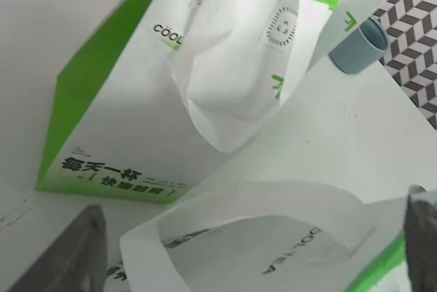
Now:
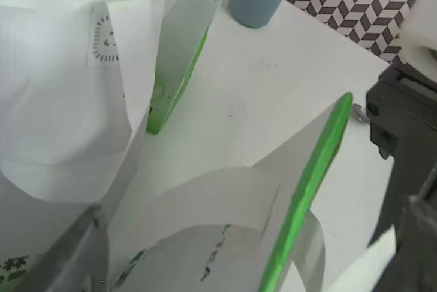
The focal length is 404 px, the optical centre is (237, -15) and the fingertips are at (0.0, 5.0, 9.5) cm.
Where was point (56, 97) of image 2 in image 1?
[235, 55]
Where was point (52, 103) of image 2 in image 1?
[231, 58]
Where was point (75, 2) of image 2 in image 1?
out of view
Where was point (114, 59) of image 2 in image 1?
[280, 44]
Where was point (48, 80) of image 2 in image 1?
[239, 39]
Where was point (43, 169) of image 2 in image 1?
[196, 107]
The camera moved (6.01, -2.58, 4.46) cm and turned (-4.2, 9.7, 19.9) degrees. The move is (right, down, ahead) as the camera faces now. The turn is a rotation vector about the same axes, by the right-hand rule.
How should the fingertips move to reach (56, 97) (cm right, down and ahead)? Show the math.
Same point in image 1: (235, 55)
Lens distortion: small
Without the rotation = (235, 55) rotated by (4.2, -9.7, -19.9) degrees = (187, 34)
Shift in x = 187 - 56 = 131 px
Pixels from centre = 187 - 237 = -50 px
Depth = (focal length × move right - pixels from centre × move ahead) / shift = (404 × 6.01 - (-50) × 4.46) / 131 = (2428.04 - (-223)) / 131 = 2651.04 / 131 = 20.2 cm
Right of the camera ≈ -9.2 cm
Down from the camera ≈ 5.3 cm
From the fingertips = (right, down, depth) - fingertips = (-9.2, 5.3, 20.2) - (0.0, 5.0, 9.5) = (-9.2, 0.3, 10.7) cm
Would closing now pinch that exact spot? no
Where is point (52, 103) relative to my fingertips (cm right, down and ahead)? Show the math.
Same point in image 1: (231, 58)
Lens distortion: small
Without the rotation = (231, 58) rotated by (4.2, -9.7, -19.9) degrees = (184, 38)
Shift in x = 184 - 52 = 132 px
Pixels from centre = 184 - 237 = -53 px
Depth = (focal length × move right - pixels from centre × move ahead) / shift = (404 × 6.01 - (-53) × 4.46) / 132 = (2428.04 - (-236.38)) / 132 = 2664.42 / 132 = 20.2 cm
Right of the camera ≈ -9.4 cm
Down from the camera ≈ 5.5 cm
From the fingertips = (right, down, depth) - fingertips = (-9.4, 5.5, 20.2) - (0.0, 5.0, 9.5) = (-9.4, 0.5, 10.7) cm
Would closing now pinch that exact spot? no
